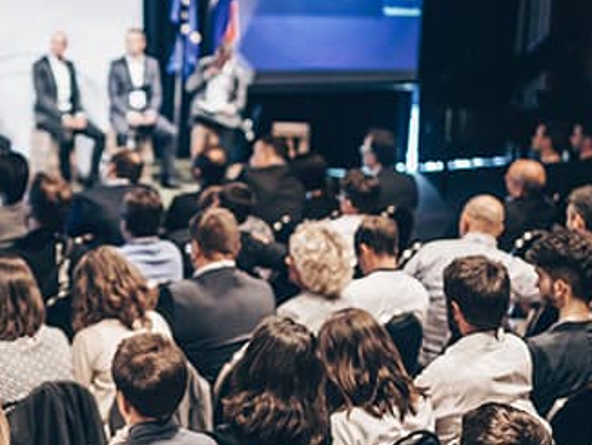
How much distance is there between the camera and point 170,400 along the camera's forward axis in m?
3.23

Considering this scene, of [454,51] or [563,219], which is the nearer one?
[563,219]

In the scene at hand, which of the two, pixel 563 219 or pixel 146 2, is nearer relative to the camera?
pixel 563 219

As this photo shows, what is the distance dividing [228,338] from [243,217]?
164cm

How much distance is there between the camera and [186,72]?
11.6 meters

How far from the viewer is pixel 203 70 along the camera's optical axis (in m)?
11.2

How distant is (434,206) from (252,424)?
8.29 m

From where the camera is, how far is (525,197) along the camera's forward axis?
23.6 ft

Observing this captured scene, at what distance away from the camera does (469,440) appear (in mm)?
2820

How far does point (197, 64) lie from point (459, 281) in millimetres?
7560

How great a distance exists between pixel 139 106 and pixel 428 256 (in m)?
5.55

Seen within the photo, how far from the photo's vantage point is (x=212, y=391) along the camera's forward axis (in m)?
4.67

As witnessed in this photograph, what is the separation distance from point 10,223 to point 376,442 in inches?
125

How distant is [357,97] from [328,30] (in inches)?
45.6

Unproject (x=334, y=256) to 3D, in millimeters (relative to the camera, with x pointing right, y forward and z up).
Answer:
(131, 4660, -117)

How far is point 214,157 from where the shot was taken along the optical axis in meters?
7.44

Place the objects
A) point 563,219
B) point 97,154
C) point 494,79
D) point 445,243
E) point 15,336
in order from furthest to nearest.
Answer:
point 494,79 > point 97,154 > point 563,219 > point 445,243 > point 15,336

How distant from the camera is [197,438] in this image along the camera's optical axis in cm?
325

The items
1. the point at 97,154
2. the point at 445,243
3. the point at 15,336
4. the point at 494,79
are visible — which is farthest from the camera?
the point at 494,79

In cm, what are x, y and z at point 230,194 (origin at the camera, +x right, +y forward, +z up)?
(-31, 631, 13)

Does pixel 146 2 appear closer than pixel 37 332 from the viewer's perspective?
No

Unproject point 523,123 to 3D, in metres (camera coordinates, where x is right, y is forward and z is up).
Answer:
(2.10, 12.67, 0.92)

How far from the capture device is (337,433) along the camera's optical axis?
11.9ft
